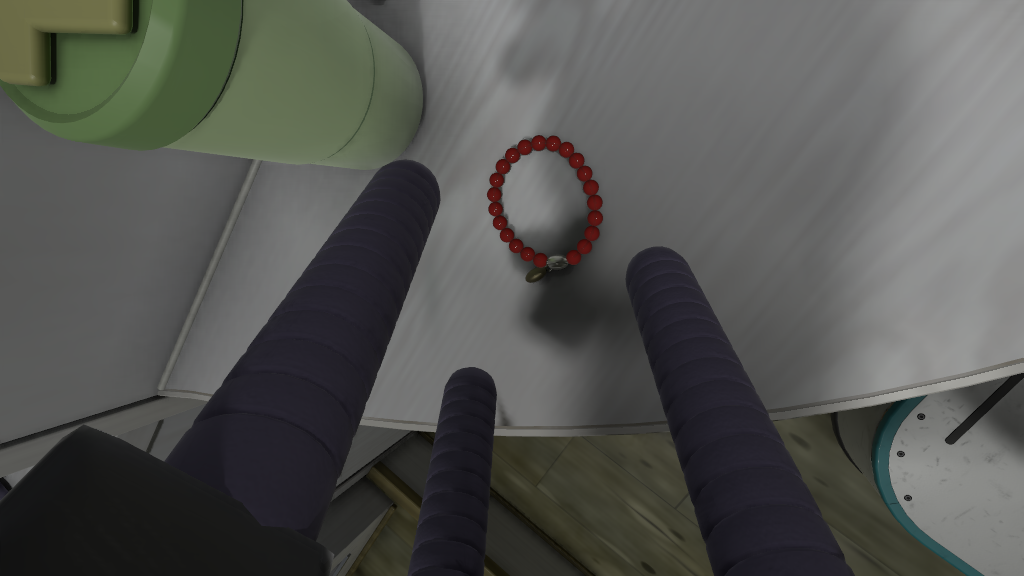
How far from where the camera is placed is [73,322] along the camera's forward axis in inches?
9.28

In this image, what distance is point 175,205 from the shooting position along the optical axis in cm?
24.3

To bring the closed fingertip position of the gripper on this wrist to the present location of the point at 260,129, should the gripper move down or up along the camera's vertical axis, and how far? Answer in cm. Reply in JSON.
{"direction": "up", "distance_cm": 4.9}

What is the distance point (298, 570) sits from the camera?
0.04 metres

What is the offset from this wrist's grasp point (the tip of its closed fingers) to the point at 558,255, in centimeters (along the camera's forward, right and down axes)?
(7.2, 2.0, -1.2)

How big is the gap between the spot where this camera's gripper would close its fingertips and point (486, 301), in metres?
0.09

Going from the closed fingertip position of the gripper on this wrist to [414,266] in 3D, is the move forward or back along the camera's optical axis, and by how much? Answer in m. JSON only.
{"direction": "back", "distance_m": 0.050}

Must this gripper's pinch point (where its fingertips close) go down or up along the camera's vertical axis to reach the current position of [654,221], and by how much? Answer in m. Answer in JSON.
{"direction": "up", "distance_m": 0.026}

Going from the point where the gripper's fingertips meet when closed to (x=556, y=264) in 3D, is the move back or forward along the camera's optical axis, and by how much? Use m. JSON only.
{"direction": "forward", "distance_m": 0.071}

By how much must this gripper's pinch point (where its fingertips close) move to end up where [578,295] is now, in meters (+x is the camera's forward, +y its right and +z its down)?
(0.076, 0.030, 0.005)

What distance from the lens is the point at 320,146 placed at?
18.4 centimetres

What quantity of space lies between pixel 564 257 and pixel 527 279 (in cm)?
2.0

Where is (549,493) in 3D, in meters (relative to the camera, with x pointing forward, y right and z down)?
(1.060, 0.082, 0.450)

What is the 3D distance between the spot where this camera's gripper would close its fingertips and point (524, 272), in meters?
0.08

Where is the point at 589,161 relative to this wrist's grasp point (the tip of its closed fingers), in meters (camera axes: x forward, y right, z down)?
(0.068, 0.033, -0.053)

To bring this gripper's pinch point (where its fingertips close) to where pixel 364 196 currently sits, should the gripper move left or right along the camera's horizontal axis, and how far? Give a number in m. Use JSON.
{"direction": "left", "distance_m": 0.030}

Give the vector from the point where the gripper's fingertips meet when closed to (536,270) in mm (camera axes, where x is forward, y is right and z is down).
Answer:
(77, 11, -6)

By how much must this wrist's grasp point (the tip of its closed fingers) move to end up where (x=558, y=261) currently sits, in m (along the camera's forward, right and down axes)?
(0.071, 0.020, -0.010)
